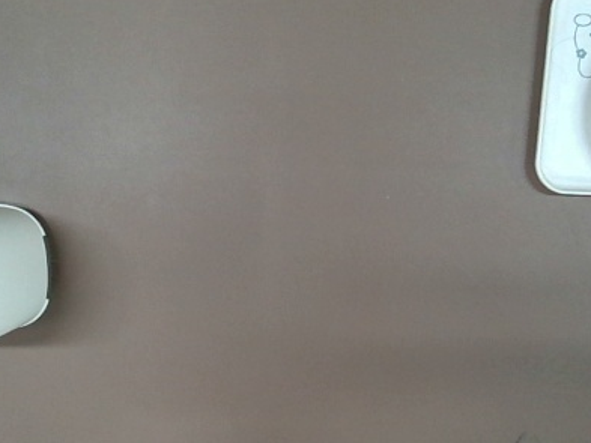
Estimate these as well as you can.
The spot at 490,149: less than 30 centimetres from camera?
Nope
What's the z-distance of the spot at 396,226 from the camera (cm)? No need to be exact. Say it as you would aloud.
Sixty-five centimetres
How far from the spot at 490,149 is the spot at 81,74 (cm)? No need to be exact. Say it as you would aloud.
Forty-five centimetres
